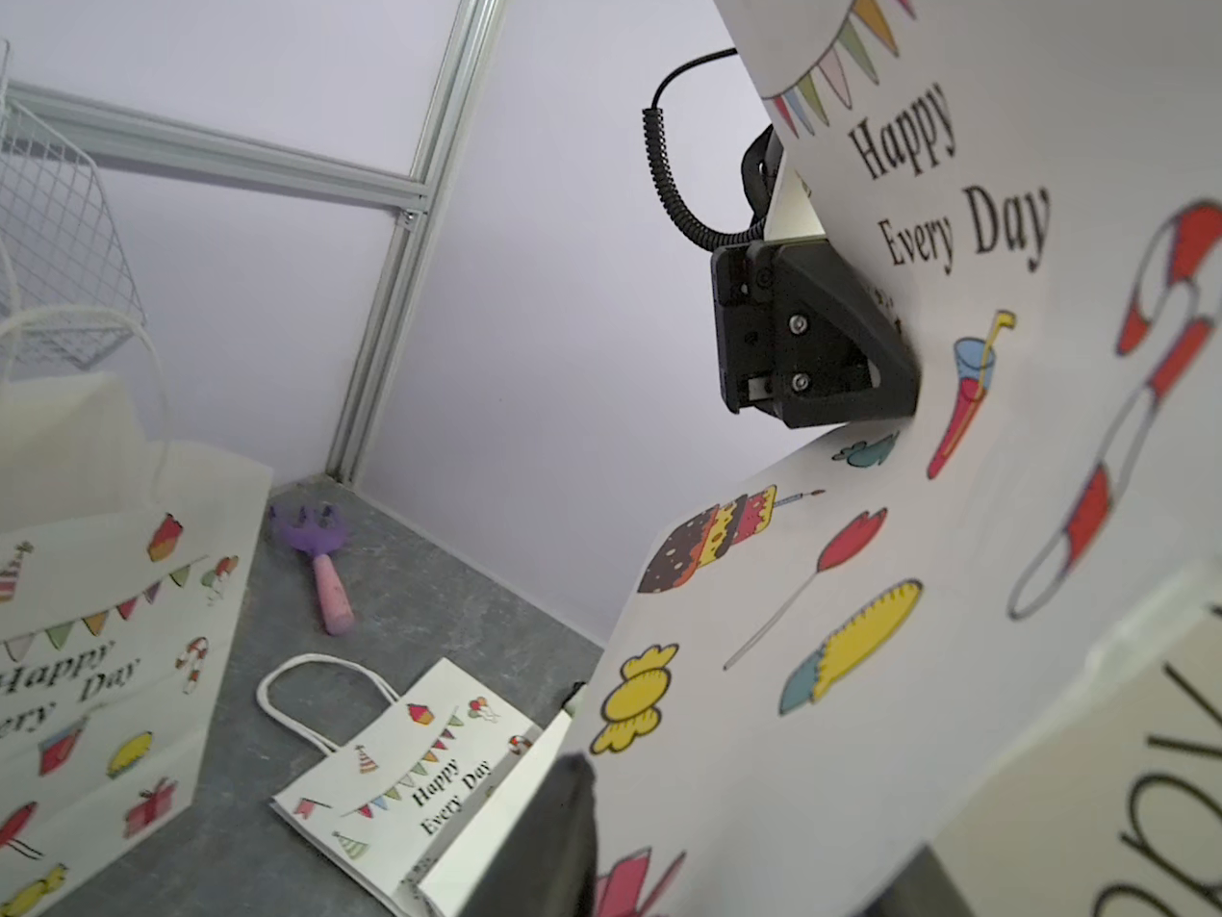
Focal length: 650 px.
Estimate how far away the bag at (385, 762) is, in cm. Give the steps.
Physical size ≈ 20.0 cm
Endpoints: (320, 849), (458, 668)
Size in pixels = √((458 - 320)² + (849 - 668)²) = 228 px
Depth = focal length × physical size / size in pixels = 650 × 20.0 / 228 = 57.0 cm
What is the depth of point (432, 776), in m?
0.581
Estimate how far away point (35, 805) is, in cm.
35.9
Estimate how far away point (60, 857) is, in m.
0.389
